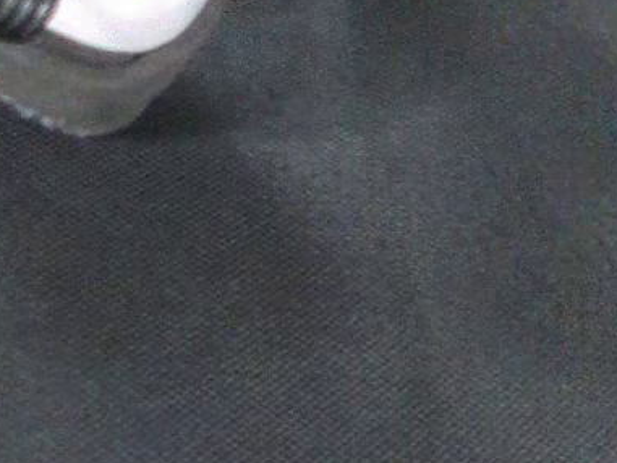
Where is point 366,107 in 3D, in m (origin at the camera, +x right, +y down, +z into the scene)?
(0.008, -0.017, 0.140)

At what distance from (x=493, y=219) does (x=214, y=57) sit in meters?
0.044

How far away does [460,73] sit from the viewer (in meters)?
0.147

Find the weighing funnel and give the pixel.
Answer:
(67, 89)

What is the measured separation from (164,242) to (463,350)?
39mm

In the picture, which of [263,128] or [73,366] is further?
[263,128]

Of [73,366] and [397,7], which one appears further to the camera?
[397,7]

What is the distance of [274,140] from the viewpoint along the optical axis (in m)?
0.133

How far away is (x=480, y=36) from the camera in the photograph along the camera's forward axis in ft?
0.497

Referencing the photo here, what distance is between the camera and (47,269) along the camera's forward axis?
0.116 meters

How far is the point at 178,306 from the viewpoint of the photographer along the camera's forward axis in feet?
0.384

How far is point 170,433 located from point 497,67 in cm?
7.5

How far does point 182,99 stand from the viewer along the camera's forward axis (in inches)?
5.24

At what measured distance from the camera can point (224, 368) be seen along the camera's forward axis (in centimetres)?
11.4

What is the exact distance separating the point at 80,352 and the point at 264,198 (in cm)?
3.2

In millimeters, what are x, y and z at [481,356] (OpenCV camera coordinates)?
(21, 16, 123)

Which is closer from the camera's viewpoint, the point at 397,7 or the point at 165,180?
the point at 165,180

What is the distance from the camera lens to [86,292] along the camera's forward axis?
11.5 centimetres
